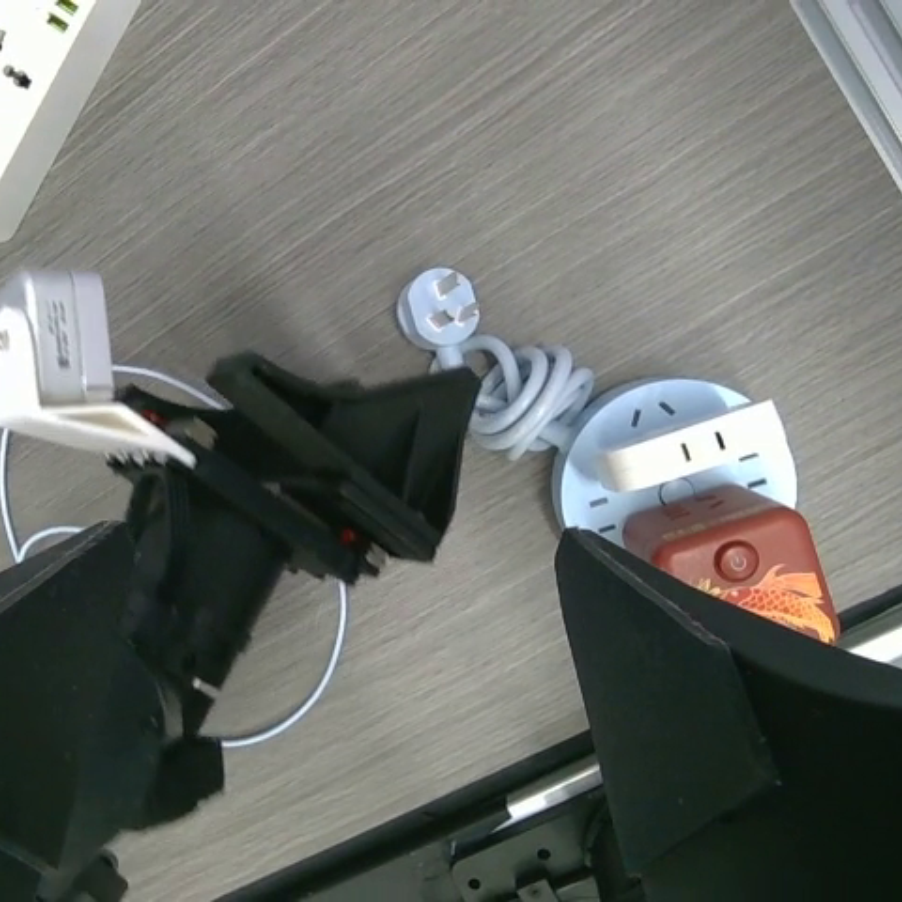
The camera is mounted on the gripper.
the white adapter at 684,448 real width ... 0.7 inches
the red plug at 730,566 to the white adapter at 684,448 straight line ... 1.8 inches
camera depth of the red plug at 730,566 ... 10.5 inches
